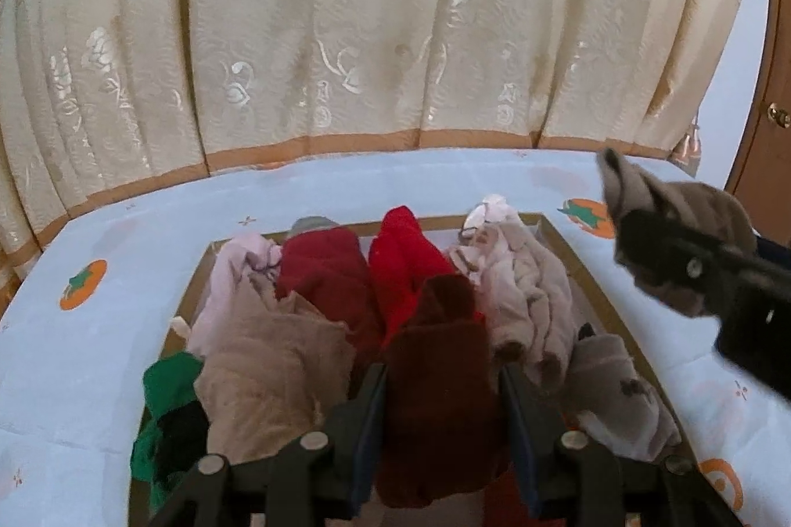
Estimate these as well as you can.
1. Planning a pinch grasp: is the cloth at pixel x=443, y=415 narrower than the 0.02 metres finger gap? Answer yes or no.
No
